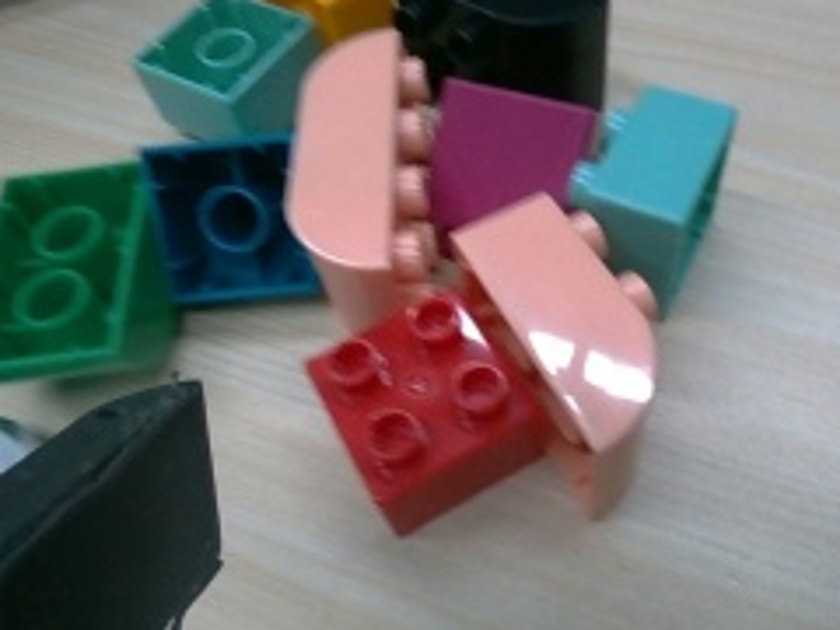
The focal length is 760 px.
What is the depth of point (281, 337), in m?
0.16
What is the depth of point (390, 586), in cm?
13.4
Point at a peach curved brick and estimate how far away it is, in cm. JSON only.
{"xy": [358, 187], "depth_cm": 14.0}
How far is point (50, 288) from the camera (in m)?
0.15
